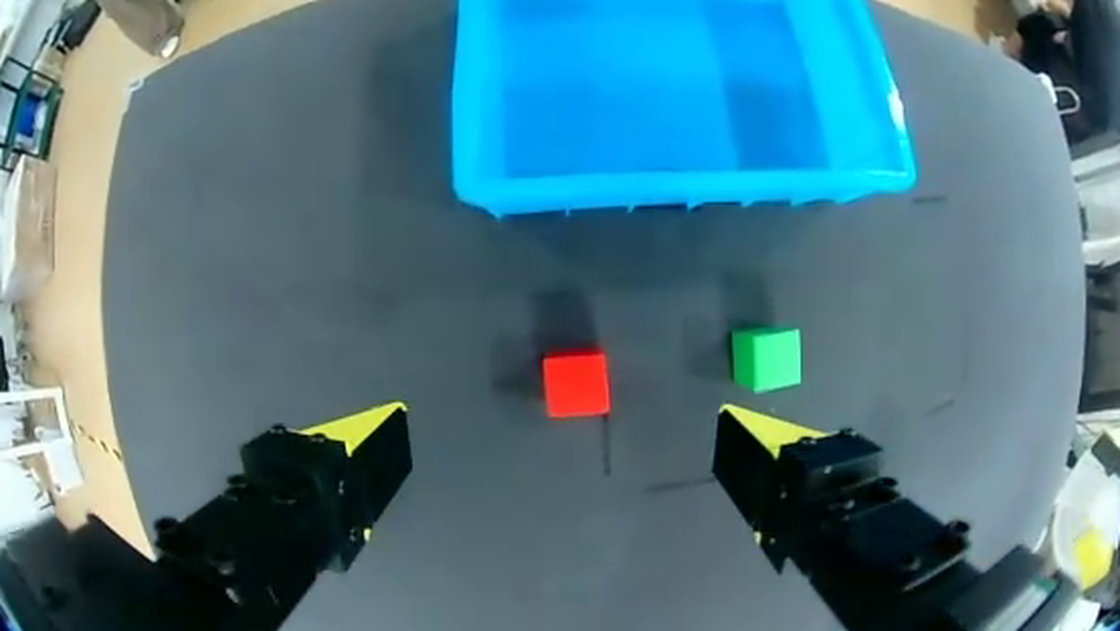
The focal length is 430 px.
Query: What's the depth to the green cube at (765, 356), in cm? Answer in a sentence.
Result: The camera is separated from the green cube at (765, 356) by 19 centimetres.
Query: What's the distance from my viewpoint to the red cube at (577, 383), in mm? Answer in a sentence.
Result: The red cube at (577, 383) sits 195 millimetres from the camera.
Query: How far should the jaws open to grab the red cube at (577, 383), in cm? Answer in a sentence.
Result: Edge to edge, the red cube at (577, 383) spans 3 centimetres.
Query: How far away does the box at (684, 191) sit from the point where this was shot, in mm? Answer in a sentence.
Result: The box at (684, 191) is at a depth of 171 millimetres.
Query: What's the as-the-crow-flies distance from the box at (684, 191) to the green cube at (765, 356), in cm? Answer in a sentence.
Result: The distance of the box at (684, 191) from the green cube at (765, 356) is about 10 centimetres.
